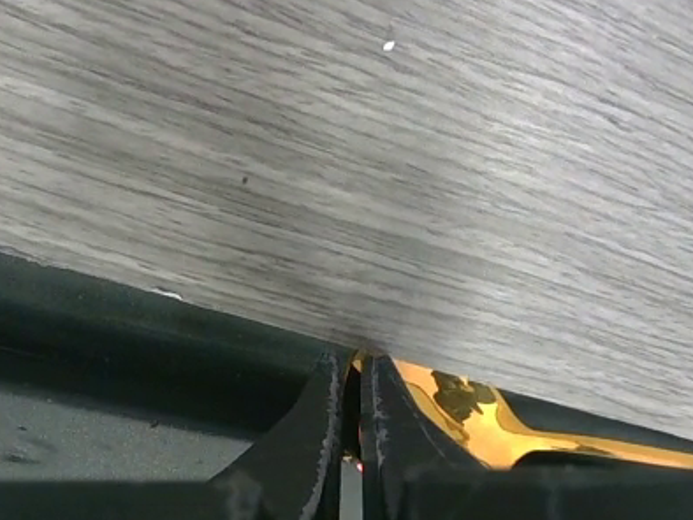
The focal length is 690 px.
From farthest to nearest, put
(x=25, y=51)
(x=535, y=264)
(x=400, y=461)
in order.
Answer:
(x=535, y=264), (x=25, y=51), (x=400, y=461)

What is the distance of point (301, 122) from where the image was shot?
0.122 meters

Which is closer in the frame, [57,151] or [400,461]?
[400,461]

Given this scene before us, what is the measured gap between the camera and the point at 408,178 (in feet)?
0.421

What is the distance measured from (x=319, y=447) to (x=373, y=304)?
0.049 metres

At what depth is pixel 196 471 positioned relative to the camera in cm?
15.0

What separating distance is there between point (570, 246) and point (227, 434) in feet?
0.269

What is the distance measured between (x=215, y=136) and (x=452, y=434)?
3.39 inches

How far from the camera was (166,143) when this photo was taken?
0.120m

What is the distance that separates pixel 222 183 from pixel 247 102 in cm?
1.5

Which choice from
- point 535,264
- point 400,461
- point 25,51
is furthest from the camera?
point 535,264

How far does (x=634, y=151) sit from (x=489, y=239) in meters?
0.032

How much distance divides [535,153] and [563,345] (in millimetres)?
45

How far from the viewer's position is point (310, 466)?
86mm

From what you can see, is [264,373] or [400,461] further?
[264,373]

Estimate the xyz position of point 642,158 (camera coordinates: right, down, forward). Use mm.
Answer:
(58, -20, 133)

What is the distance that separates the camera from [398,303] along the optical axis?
0.139 metres

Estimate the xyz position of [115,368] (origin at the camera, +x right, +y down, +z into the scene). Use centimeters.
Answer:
(-4.8, 2.3, 14.4)

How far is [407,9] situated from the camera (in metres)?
0.116

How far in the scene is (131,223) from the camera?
0.412 feet

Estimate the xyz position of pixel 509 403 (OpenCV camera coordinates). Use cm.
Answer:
(3.8, 3.4, 15.9)

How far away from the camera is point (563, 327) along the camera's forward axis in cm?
14.7
